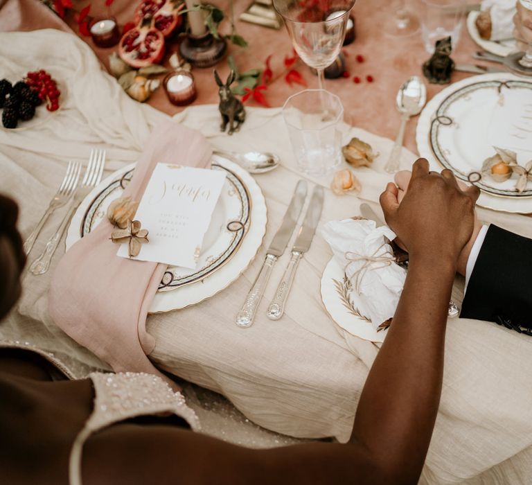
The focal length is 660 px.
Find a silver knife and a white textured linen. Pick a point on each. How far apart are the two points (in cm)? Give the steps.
Silver knife: at (273, 255), depth ≈ 84.8 cm
White textured linen: at (364, 266), depth ≈ 78.4 cm
Gap in the image plane ≈ 10.9 cm
Depth gap = 84.8 - 78.4 = 6.4 cm
Straight-line distance = √(gap in the image plane² + depth gap²) = √(10.9² + 6.4²) = 12.6 cm
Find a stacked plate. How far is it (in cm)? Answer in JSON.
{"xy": [217, 243], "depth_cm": 84.1}
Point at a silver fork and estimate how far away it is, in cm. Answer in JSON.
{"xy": [77, 198], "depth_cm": 95.4}
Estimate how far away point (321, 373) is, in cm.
77.6
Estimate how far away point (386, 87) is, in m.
1.01
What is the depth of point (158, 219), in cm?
86.1
